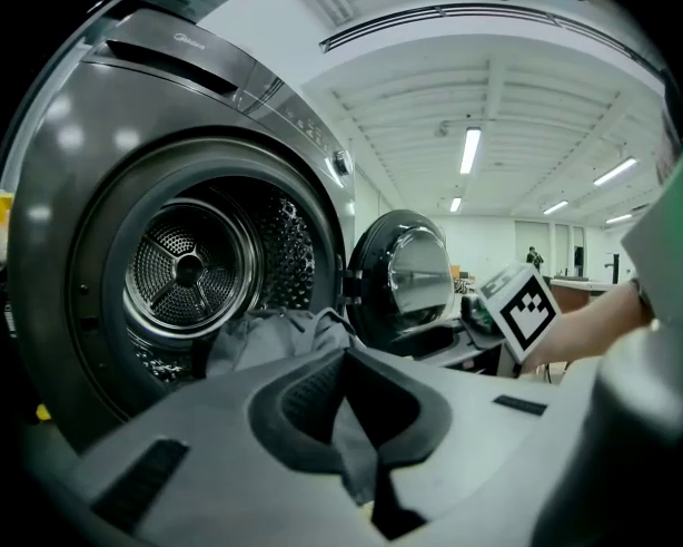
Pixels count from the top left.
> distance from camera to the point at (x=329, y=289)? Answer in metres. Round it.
0.40
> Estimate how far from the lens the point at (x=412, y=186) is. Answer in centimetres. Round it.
384
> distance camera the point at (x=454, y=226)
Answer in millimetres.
4684
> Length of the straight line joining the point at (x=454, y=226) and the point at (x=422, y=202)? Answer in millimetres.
1320
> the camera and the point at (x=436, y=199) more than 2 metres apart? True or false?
True.
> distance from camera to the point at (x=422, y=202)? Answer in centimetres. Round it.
469
